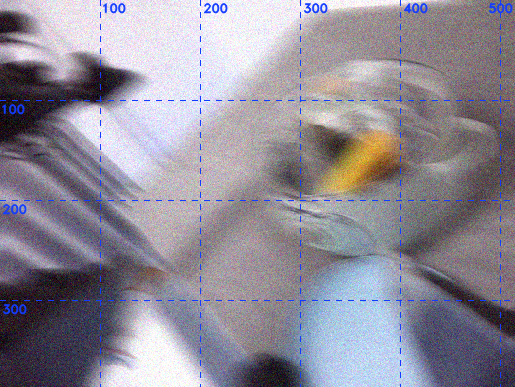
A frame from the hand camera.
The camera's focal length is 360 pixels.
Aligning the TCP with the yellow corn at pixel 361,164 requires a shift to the right.
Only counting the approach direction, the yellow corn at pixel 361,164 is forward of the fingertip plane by 13.2 inches.
